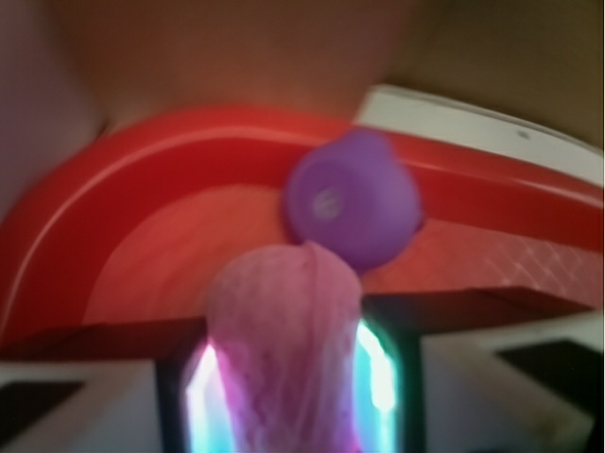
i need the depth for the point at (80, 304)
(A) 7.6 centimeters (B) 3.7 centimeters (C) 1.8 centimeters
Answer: A
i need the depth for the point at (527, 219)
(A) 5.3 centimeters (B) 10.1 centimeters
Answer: B
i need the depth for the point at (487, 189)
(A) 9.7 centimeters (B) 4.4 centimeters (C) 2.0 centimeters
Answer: A
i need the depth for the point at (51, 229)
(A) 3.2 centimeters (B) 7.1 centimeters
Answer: B
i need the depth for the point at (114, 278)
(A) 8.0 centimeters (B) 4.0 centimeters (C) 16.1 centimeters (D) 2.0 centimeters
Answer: A
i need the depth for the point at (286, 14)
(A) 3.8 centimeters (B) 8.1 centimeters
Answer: B
